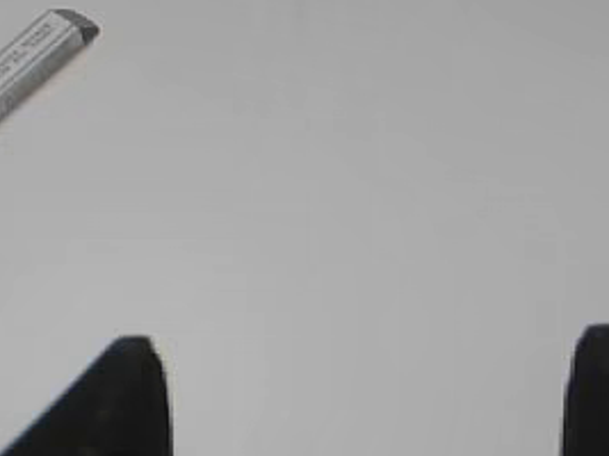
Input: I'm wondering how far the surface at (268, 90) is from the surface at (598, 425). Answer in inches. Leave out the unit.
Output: 12.5
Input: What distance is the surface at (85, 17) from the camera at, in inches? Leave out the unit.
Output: 17.1
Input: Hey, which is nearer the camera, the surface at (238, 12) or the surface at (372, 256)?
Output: surface at (372, 256)
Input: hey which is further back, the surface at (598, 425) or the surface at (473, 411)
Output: surface at (473, 411)
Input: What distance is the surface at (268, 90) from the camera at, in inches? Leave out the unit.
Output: 16.2
